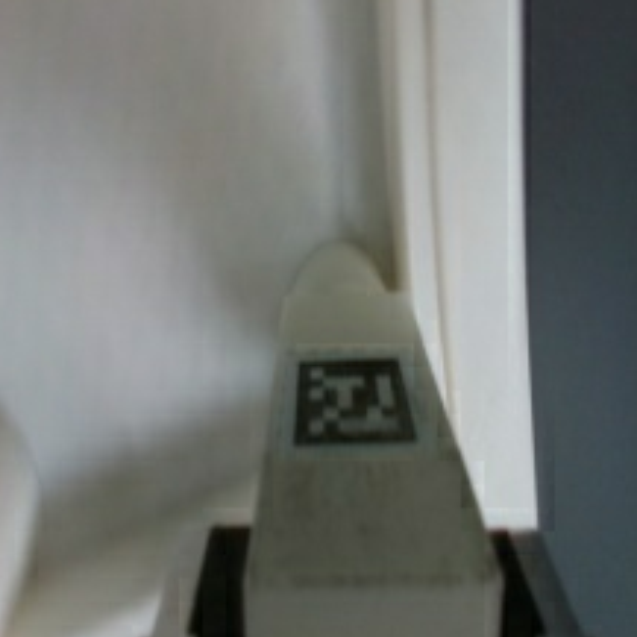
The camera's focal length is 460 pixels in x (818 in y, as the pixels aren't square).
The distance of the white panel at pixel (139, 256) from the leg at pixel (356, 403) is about 8.4 cm.
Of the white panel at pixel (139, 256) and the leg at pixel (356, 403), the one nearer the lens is the leg.
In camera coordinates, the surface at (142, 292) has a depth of 14.0 cm.
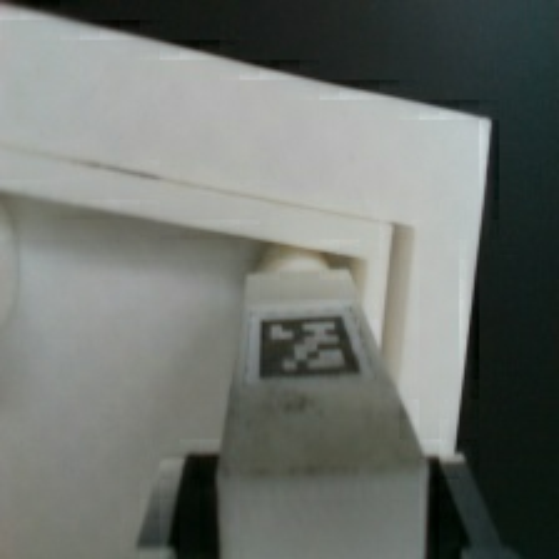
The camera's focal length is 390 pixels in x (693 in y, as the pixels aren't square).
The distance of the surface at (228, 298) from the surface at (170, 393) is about 3.0 cm.
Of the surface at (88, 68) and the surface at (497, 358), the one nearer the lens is the surface at (88, 68).
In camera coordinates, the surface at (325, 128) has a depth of 11.1 cm.
